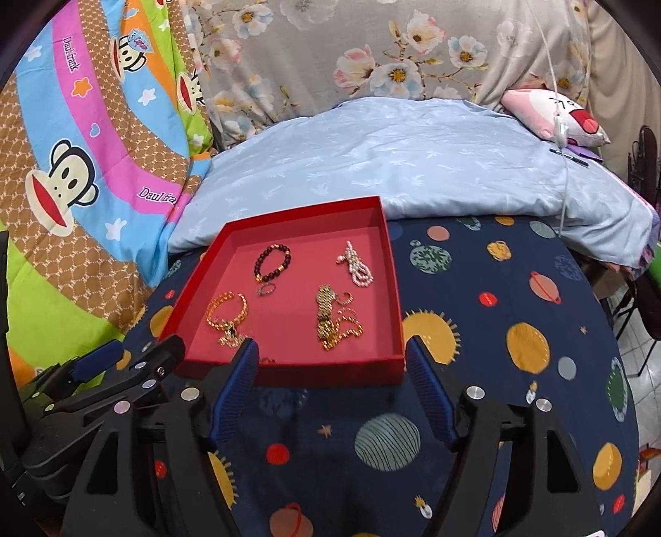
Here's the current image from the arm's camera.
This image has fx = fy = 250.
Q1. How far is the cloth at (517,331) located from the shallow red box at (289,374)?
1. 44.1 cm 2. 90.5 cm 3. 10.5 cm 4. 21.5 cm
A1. 4.

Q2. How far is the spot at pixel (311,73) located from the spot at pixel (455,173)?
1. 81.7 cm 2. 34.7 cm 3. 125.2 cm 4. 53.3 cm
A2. 1.

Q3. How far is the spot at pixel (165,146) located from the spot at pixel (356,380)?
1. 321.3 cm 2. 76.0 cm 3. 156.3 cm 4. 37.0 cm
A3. 2.

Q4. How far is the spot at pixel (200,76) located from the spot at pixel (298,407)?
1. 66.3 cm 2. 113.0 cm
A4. 2.

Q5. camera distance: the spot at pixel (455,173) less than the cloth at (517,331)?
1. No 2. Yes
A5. 1.

